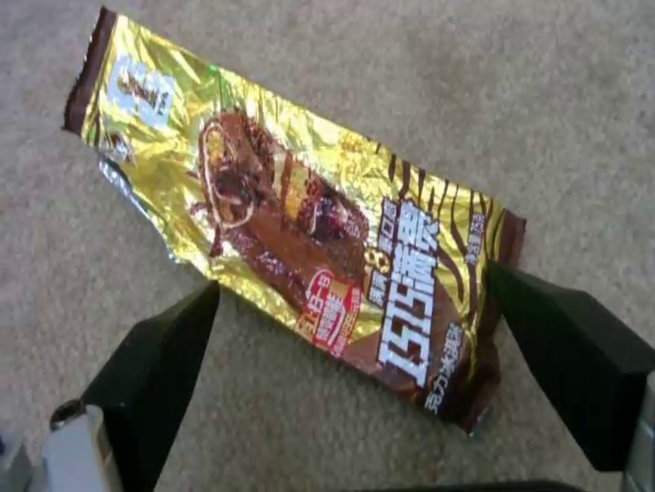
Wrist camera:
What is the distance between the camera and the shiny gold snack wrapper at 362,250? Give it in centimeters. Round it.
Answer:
13 centimeters
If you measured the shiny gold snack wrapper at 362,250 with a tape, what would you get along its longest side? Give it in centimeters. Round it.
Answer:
20 centimeters
